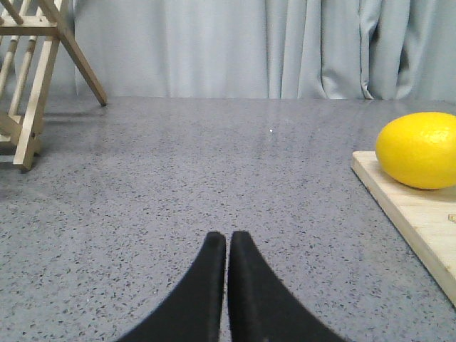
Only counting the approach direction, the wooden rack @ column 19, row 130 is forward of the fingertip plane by 10 inches.
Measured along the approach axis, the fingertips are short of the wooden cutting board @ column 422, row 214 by 6 inches.
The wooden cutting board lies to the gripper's right.
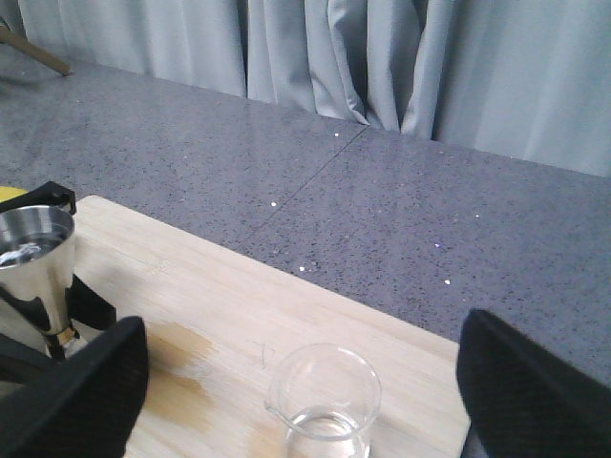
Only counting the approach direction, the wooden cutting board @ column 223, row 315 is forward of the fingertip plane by 7 inches.
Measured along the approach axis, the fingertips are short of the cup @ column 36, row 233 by 4 inches.
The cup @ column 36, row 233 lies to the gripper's left.
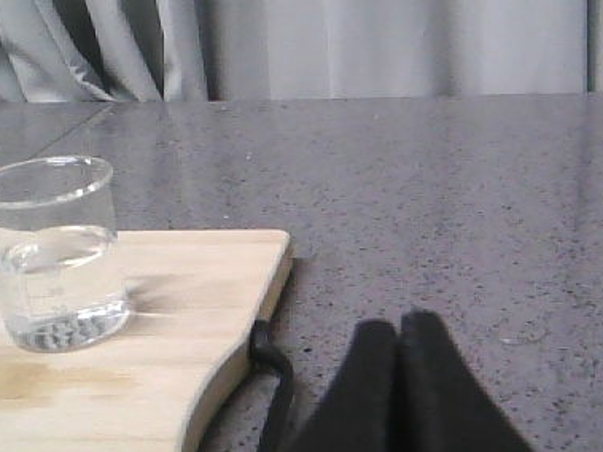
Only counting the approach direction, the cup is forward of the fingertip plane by 6 inches.
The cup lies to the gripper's left.
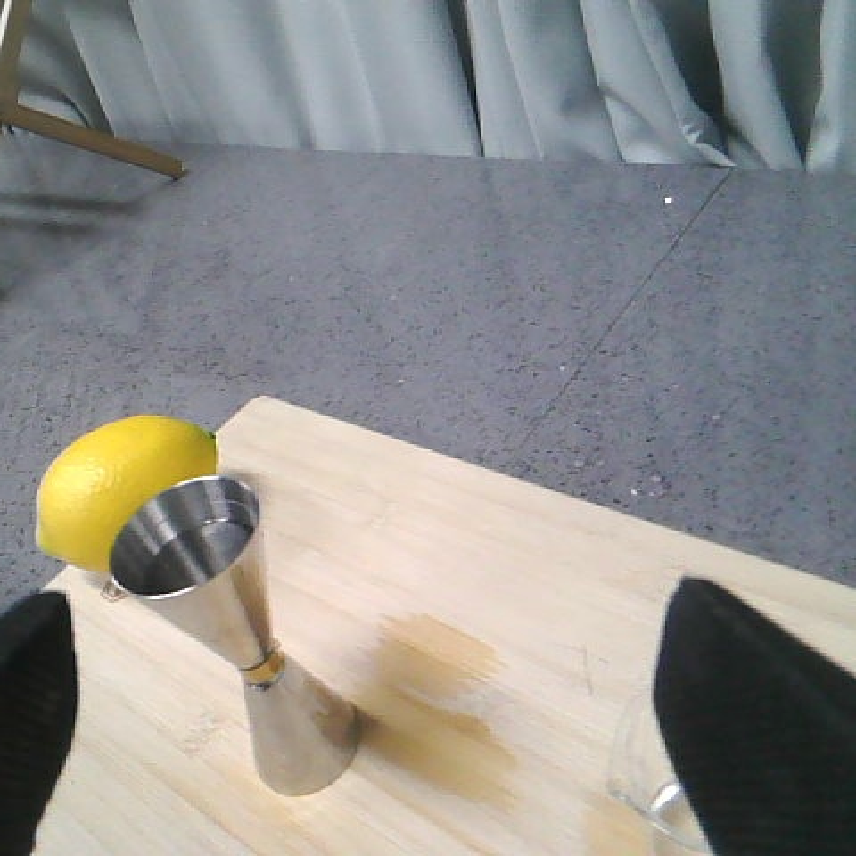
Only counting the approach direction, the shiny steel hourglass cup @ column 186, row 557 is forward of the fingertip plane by 5 inches.
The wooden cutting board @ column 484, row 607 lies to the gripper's right.
